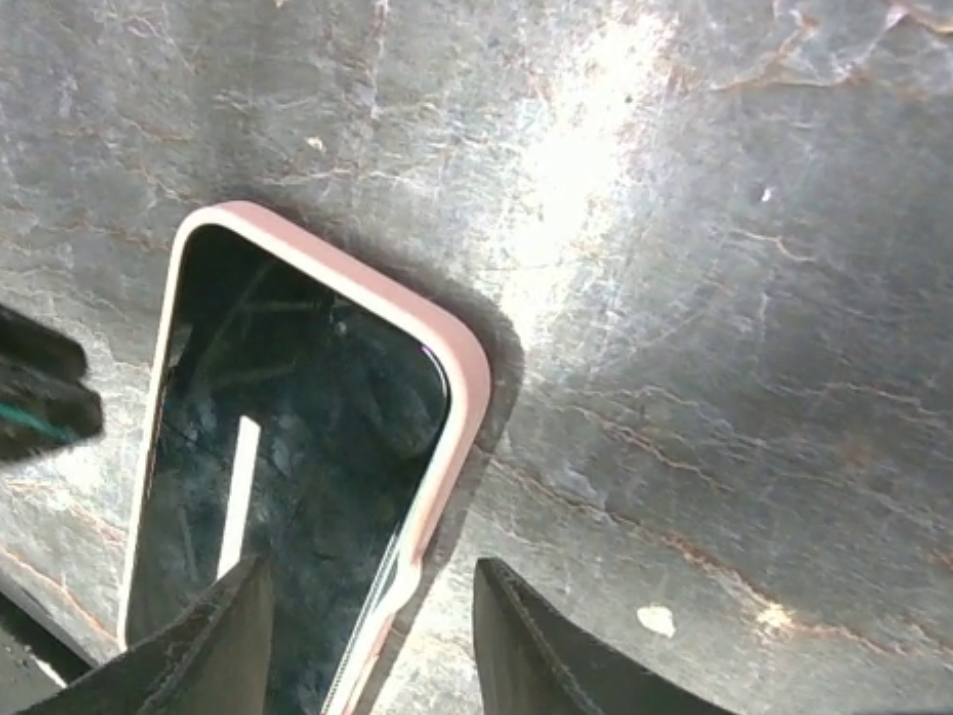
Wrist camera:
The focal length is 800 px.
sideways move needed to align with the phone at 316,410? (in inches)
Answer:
0.4 to the left
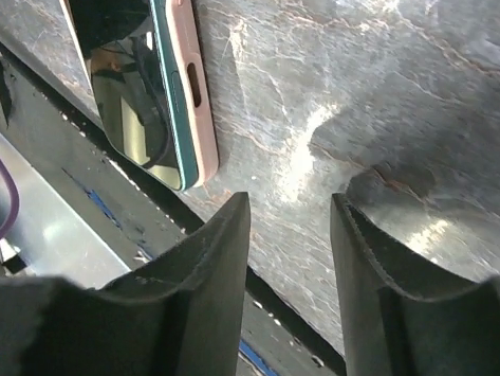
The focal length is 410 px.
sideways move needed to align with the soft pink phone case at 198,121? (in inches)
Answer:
1.5 to the left
